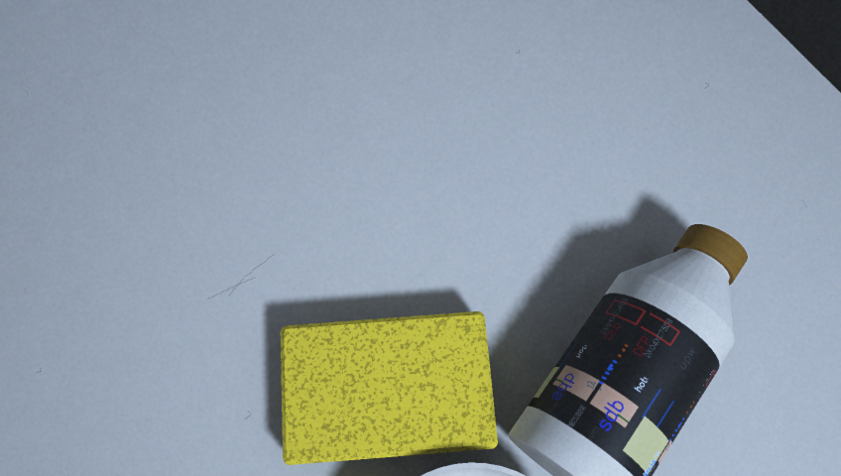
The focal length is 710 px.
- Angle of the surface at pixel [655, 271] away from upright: 37°
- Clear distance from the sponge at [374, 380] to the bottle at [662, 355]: 0.005 m
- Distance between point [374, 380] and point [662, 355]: 0.125 m
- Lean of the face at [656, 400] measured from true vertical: 72°
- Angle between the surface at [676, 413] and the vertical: 46°
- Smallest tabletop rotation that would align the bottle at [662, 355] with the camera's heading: 37°
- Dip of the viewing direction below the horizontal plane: 73°
